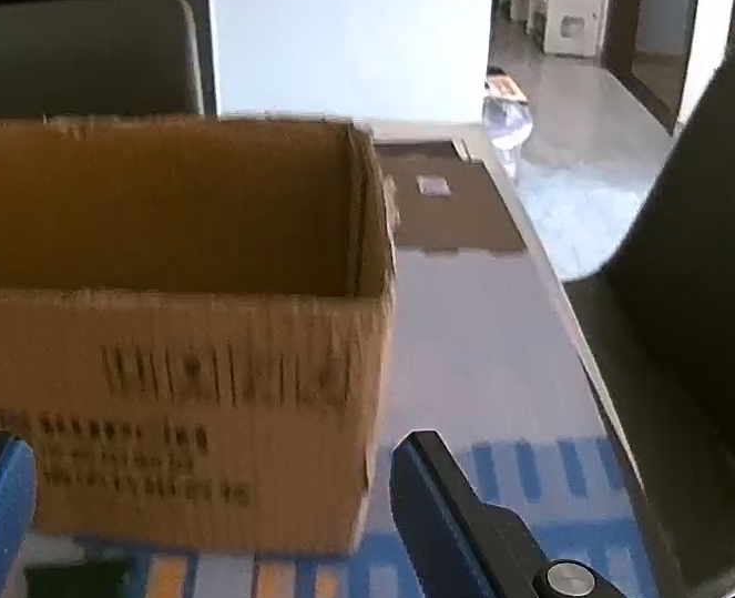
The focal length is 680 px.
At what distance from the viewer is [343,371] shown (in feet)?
0.72

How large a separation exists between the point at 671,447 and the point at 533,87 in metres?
2.60

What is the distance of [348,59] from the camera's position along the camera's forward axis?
1.40 meters

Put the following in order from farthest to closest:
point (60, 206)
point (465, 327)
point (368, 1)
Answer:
point (368, 1) → point (465, 327) → point (60, 206)

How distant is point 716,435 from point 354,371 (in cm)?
60.8

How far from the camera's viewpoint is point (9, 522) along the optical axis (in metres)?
0.09

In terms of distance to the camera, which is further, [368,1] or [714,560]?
[368,1]

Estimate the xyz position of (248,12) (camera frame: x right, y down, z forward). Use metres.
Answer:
(-0.229, -0.593, 1.317)

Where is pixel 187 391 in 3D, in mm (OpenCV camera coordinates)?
(-60, 31, 223)

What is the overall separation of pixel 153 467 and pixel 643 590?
235mm

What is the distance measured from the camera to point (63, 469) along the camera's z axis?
25.2 cm

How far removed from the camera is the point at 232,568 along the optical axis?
11.48 inches

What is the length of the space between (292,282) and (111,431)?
0.16 meters

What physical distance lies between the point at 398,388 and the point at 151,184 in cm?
17.9

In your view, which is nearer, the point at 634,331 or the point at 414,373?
the point at 414,373

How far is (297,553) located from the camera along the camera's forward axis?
0.987ft

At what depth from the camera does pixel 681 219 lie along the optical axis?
72.9 centimetres

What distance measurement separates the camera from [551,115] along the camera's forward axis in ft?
8.96

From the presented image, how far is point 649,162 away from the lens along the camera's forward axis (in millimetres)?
2436

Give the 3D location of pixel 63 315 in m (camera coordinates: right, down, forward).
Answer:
(-0.096, 0.006, 0.202)

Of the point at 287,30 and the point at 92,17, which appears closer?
the point at 92,17

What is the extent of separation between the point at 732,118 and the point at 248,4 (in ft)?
3.28

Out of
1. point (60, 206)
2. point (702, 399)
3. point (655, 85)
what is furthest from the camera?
point (655, 85)
